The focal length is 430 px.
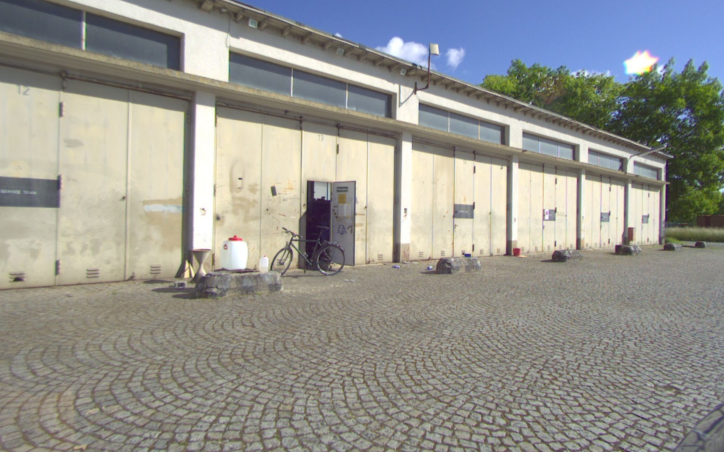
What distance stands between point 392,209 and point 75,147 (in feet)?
25.8

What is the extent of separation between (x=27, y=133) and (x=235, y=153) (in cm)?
366

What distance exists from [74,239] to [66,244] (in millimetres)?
146

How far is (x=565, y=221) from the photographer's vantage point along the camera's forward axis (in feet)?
63.6

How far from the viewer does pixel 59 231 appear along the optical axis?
294 inches

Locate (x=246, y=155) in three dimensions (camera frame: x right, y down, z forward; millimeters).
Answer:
(-2592, -1535, 9668)

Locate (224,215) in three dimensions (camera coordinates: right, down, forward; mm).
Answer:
(-2986, -218, 9358)

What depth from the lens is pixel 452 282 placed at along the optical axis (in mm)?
9201

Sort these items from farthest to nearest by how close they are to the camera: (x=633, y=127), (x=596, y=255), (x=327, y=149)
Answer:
1. (x=633, y=127)
2. (x=596, y=255)
3. (x=327, y=149)

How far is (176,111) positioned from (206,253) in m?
2.89

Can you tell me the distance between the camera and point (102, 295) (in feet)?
22.4

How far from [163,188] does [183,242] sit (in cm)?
112

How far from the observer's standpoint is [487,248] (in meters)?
15.7

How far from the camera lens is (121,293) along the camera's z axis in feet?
23.2

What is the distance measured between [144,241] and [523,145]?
45.7 feet

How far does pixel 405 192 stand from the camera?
41.9ft

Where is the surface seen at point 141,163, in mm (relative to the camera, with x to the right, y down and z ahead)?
(-4247, -1157, 8271)

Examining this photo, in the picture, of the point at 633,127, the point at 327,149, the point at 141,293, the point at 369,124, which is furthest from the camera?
the point at 633,127

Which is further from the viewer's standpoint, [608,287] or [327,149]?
[327,149]

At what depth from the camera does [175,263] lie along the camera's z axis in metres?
8.70

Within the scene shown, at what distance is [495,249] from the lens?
629 inches

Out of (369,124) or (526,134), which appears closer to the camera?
(369,124)
